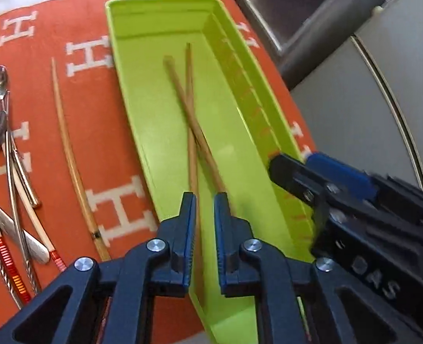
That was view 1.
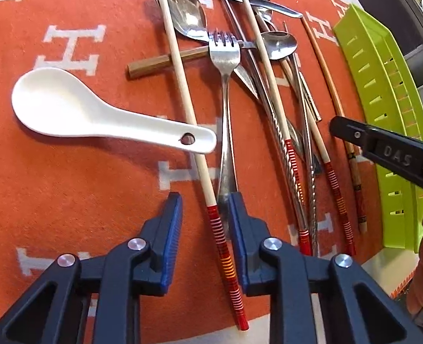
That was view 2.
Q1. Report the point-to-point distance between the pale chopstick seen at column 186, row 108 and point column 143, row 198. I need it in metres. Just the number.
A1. 0.058

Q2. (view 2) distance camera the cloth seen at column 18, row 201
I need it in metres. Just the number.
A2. 0.102

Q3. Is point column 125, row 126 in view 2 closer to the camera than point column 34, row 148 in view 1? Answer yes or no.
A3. yes

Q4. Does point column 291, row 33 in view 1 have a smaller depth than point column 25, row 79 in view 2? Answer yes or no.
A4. no

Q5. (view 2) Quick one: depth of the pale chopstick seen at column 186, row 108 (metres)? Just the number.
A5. 0.134

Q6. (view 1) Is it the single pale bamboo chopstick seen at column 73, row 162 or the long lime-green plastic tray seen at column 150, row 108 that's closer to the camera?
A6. single pale bamboo chopstick

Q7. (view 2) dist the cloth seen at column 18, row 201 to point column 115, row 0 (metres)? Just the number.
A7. 0.163

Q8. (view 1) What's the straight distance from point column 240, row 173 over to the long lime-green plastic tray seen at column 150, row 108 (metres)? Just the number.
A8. 0.098

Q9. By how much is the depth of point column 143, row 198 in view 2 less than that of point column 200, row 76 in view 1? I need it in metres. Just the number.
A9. 0.090

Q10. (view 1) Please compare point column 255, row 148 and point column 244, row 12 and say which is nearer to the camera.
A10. point column 255, row 148

